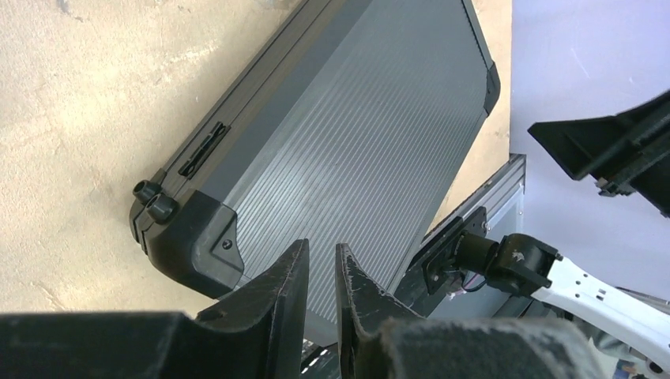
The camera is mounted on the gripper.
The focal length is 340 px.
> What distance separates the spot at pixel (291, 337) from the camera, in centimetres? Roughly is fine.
~9 centimetres.
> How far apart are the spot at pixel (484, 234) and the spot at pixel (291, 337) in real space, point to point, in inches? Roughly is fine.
~26 inches.
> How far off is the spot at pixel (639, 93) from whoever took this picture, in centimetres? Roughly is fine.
~56 centimetres.
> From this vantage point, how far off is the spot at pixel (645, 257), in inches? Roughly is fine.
~26 inches.
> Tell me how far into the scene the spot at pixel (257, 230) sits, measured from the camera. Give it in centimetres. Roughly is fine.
~21 centimetres.
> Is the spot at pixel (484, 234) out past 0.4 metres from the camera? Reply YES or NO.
YES.
